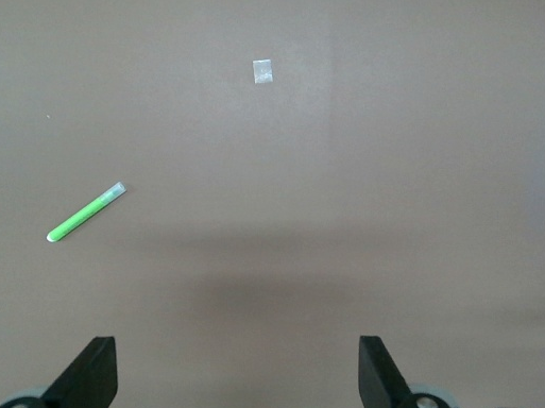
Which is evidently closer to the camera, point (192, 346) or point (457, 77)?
point (457, 77)

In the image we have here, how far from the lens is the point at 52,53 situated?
1.791 feet

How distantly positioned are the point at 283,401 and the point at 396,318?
0.679 ft

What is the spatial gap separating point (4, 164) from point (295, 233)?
1.387 ft

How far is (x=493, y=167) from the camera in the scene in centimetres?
56.0

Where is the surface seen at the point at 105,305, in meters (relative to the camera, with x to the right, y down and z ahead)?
(-0.243, 0.148, 0.598)

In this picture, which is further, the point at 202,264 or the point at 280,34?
the point at 202,264

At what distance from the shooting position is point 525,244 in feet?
1.886

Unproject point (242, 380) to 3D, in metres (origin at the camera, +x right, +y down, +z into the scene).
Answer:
(-0.044, 0.259, 0.611)

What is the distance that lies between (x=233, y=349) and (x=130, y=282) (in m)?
0.178

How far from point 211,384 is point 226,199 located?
0.276 metres

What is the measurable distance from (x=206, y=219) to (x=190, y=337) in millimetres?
176

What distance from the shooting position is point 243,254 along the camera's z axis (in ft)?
1.913

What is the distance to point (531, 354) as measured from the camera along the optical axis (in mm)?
598

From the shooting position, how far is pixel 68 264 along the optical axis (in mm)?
589

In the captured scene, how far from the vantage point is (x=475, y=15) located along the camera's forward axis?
53.1 cm

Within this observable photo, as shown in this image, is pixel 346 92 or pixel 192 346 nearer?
pixel 346 92

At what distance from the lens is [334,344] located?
1.971ft

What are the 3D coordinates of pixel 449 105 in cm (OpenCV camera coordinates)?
(23.7, -13.2, 54.9)

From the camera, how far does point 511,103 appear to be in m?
0.547

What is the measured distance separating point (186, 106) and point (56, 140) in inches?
7.46
